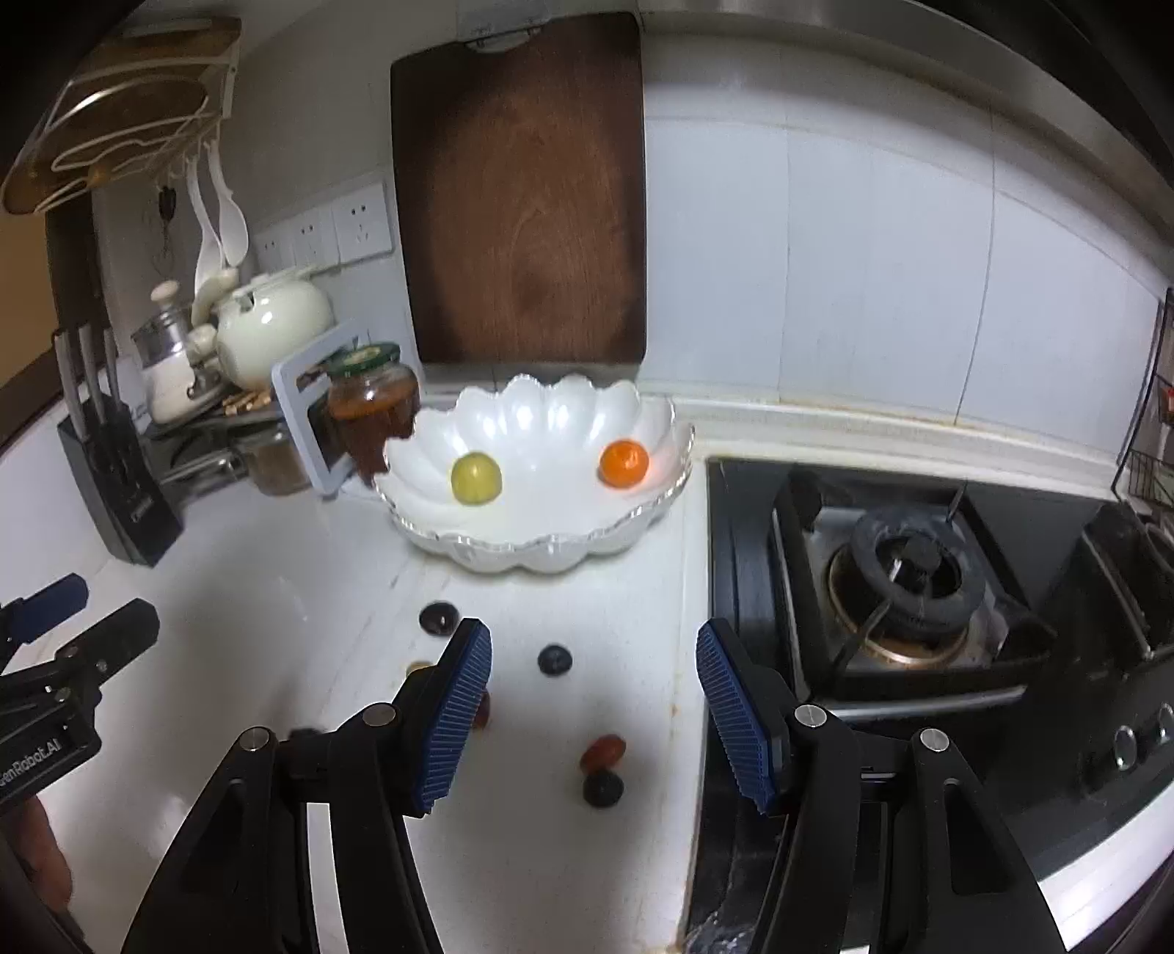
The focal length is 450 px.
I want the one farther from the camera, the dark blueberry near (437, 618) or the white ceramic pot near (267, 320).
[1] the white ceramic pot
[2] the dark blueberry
1
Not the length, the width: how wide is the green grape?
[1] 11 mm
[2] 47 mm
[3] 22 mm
2
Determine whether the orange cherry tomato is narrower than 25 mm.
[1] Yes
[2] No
2
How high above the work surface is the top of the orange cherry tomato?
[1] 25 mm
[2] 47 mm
2
